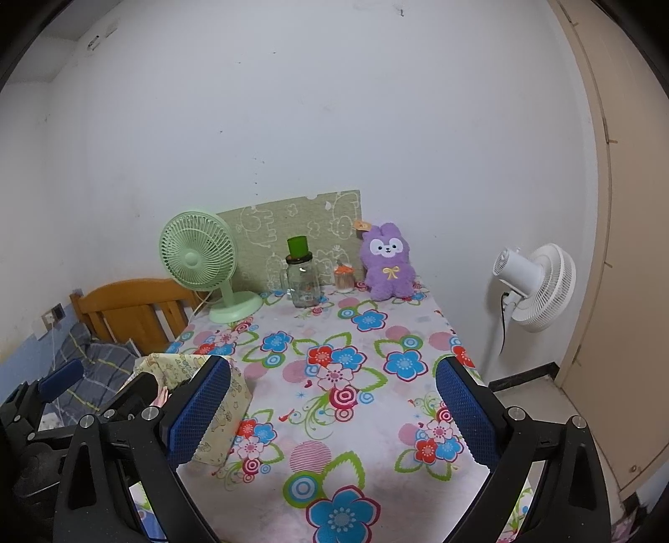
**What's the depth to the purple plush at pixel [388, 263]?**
0.666m

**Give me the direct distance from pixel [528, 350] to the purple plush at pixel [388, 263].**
0.932m

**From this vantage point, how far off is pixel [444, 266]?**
0.794m

